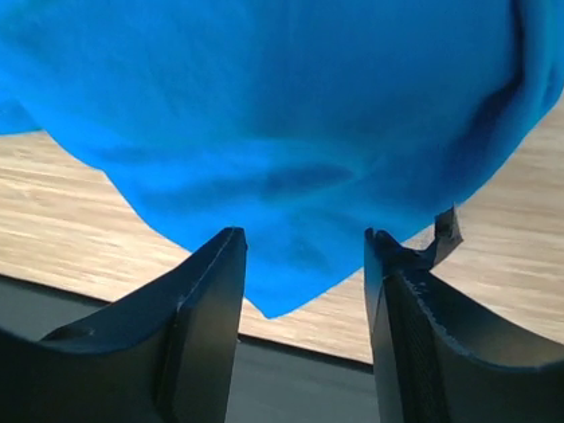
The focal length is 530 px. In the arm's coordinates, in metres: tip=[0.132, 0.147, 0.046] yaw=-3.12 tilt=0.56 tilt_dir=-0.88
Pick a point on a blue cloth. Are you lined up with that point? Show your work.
Blue cloth: at (300, 53)
Spot straight below the gripper: (329, 207)
Gap right in the picture ≈ -0.008 m
Gap up in the picture ≈ 0.049 m
Picture right, in the arm's axes = (cos(yaw), sin(yaw)) = (cos(-3.12), sin(-3.12)) = (-1.000, -0.022)
Picture up, in the arm's axes = (-sin(yaw), cos(yaw)) = (0.022, -1.000)
Move = gap right × picture right + gap up × picture up = -0.008 × (-1.000, -0.022) + 0.049 × (0.022, -1.000) = (0.009, -0.049) m
Target = tip + move = (0.132, 0.147) + (0.009, -0.049) = (0.141, 0.098) m
Distance to move = √(0.009² + (-0.049)²) = 0.050 m
Lined up (within 0.02 m)? 0.050 ≥ 0.02, so no
